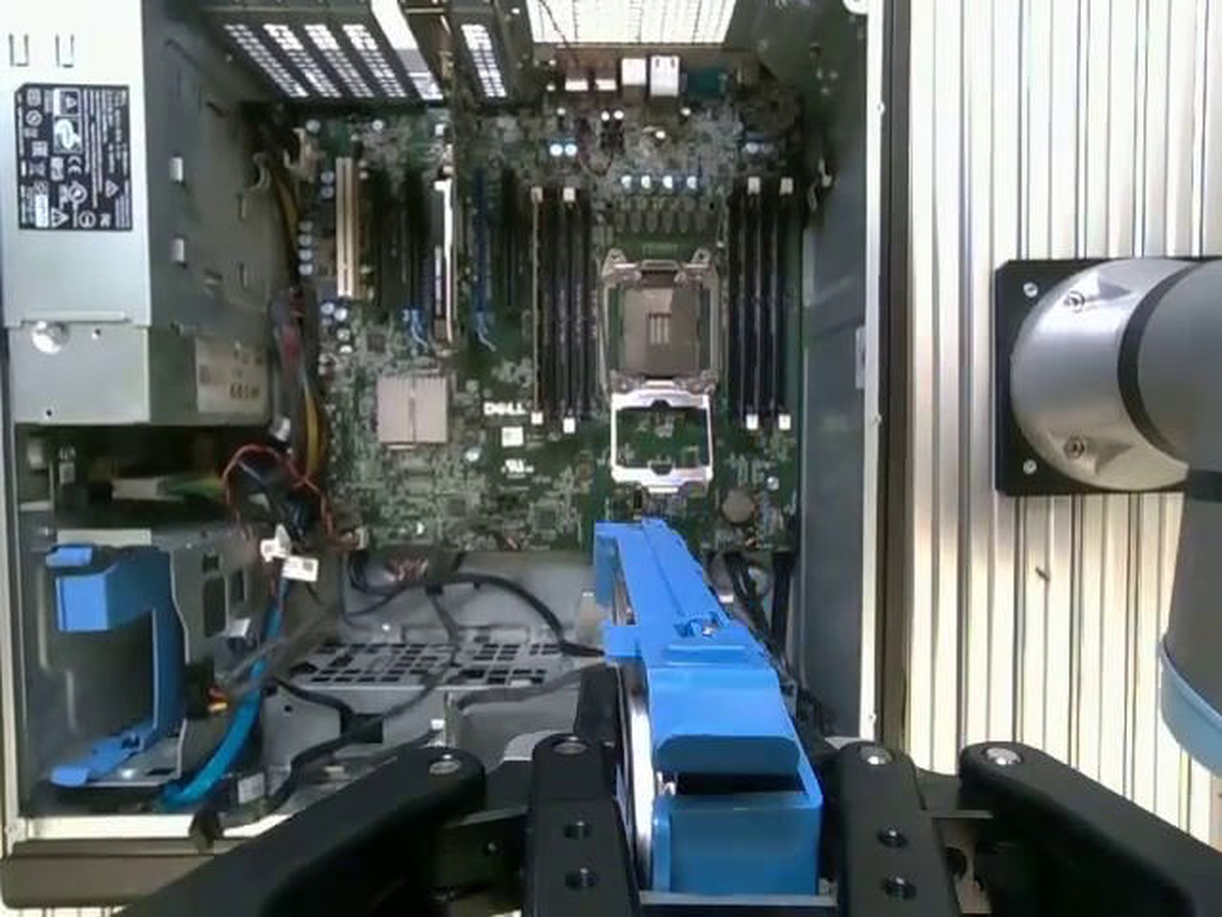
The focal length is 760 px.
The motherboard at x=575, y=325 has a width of 12 in.
